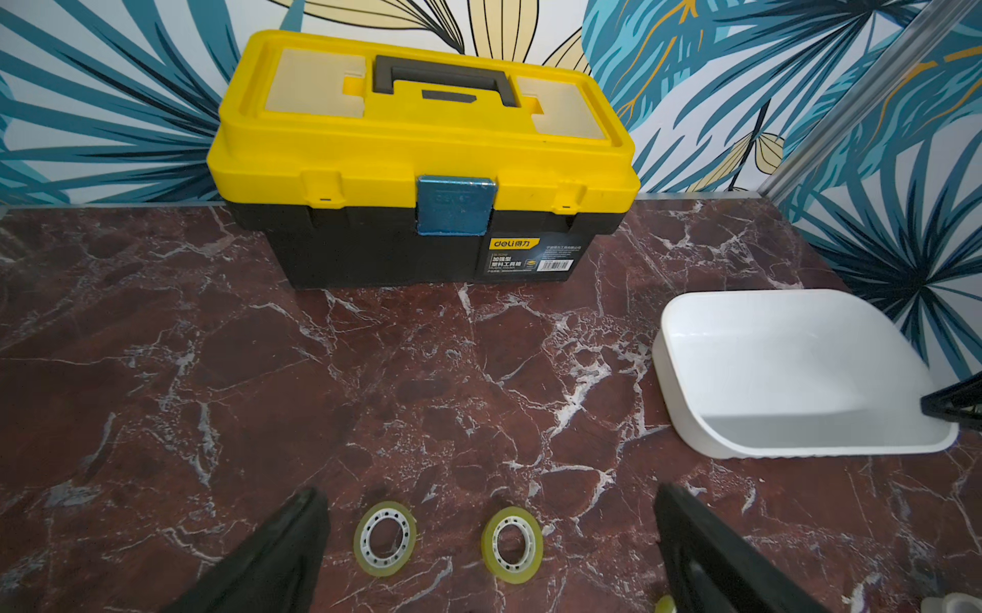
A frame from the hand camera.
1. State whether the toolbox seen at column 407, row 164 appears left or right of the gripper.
Pretty sure it's left.
